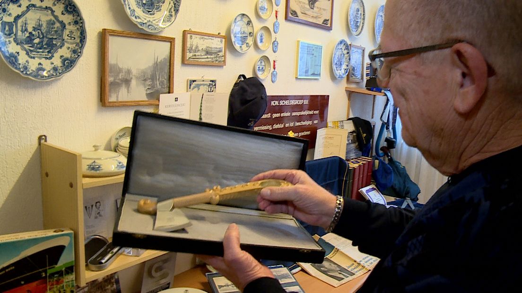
far object the man's glasses vs the black presentation case - the black presentation case
the man's glasses longest visible dimension - 0.145 m
range the magazine at (340, 261) to the black presentation case at (200, 170) - 0.677 m
